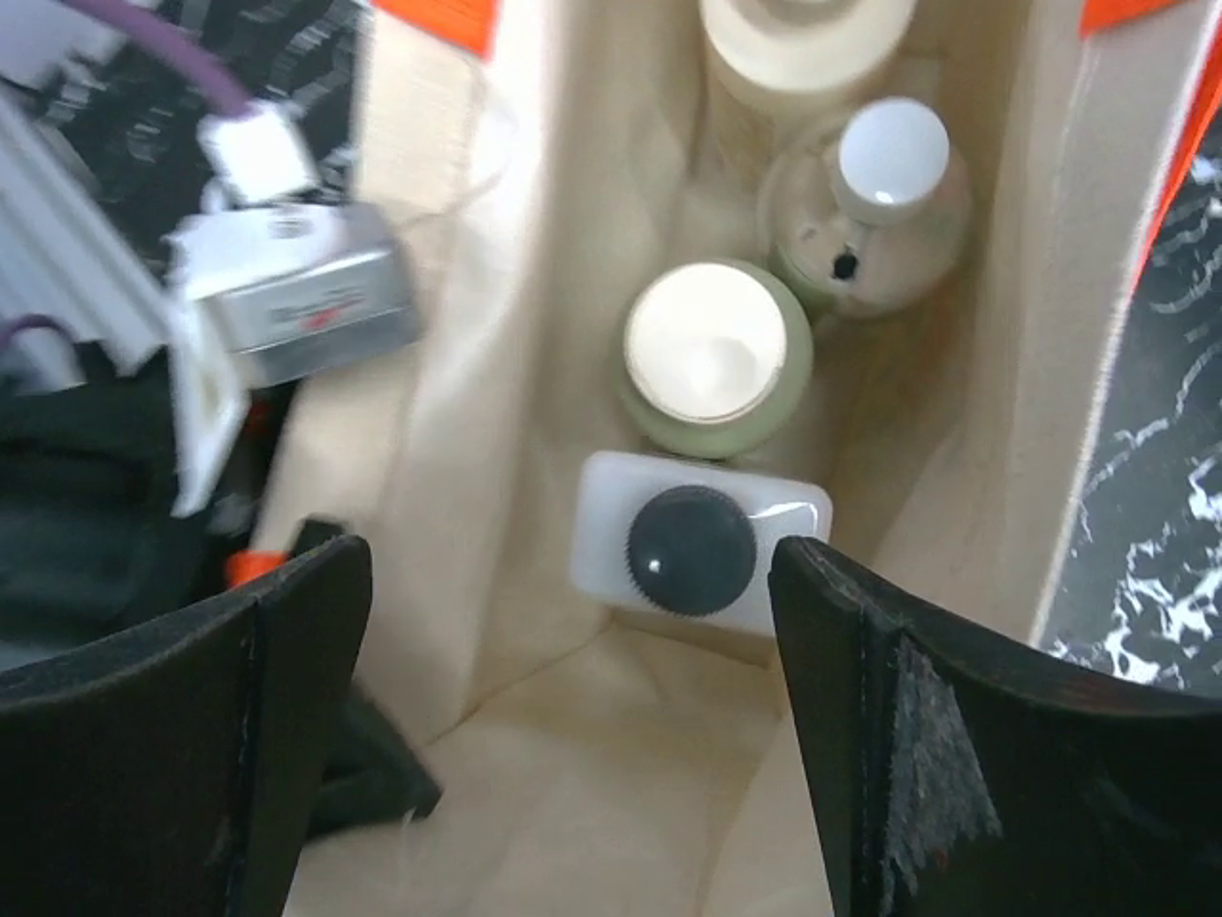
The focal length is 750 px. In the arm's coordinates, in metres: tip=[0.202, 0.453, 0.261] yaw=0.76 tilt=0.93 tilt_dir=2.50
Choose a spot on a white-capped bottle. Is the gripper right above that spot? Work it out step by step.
White-capped bottle: at (867, 205)
Going straight down, the gripper lands at: (624, 533)
Offset right in the image ~ 0.066 m
Offset up in the image ~ 0.091 m
Image right, in the arm's axes = (cos(yaw), sin(yaw)) = (cos(0.76), sin(0.76)) = (0.725, 0.689)
Image up, in the arm's axes = (-sin(yaw), cos(yaw)) = (-0.689, 0.725)
Move = offset right * image right + offset up * image up = 0.066 * (0.725, 0.689) + 0.091 * (-0.689, 0.725) = (-0.015, 0.111) m
Target = tip + move = (0.202, 0.453) + (-0.015, 0.111) = (0.187, 0.564) m
Length of the move = sqrt((-0.015)**2 + 0.111**2) = 0.112 m
Lined up (within 0.02 m)? 0.112 >= 0.02, so no
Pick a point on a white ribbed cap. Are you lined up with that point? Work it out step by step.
White ribbed cap: at (707, 344)
Going straight down, the gripper lands at: (624, 533)
Offset right in the image ~ 0.021 m
Offset up in the image ~ 0.054 m
Image right, in the arm's axes = (cos(yaw), sin(yaw)) = (cos(0.76), sin(0.76)) = (0.725, 0.689)
Image up, in the arm's axes = (-sin(yaw), cos(yaw)) = (-0.689, 0.725)
Move = offset right * image right + offset up * image up = 0.021 * (0.725, 0.689) + 0.054 * (-0.689, 0.725) = (-0.022, 0.054) m
Target = tip + move = (0.202, 0.453) + (-0.022, 0.054) = (0.180, 0.507) m
Length of the move = sqrt((-0.022)**2 + 0.054**2) = 0.058 m
Lined up (within 0.02 m)? 0.058 >= 0.02, so no
